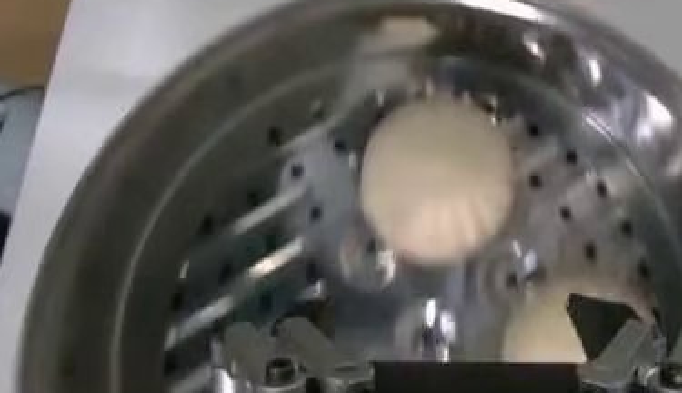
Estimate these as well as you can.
(1) How far does the point at 615,292 lie from the point of view of this shot?
Solution: 28.3 cm
(2) How far does the point at 517,319 lie from the point of view of this shot?
Solution: 27.9 cm
(3) the depth at the baozi at 435,179?
Solution: 26.5 cm
(4) closest to cam between the point at 300,137 and the point at 50,199?
Solution: the point at 300,137
(5) Measure the straight-line distance from the point at 564,230 to the point at 484,164.
Solution: 6.6 cm
(6) What depth does the camera see the point at 484,164 at?
Solution: 26.6 cm
(7) Range to the point at 564,230?
Solution: 29.6 cm
(8) Find the distance between the point at 262,228 and the camera.
Solution: 30.2 cm
